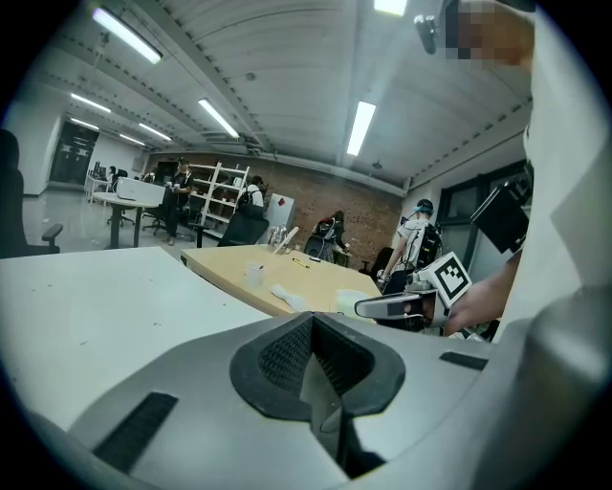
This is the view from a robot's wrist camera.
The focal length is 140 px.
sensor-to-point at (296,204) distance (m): 3.68
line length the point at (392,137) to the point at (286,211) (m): 2.49
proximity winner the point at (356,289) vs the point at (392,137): point at (356,289)
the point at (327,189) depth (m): 3.61
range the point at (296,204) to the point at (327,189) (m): 0.89
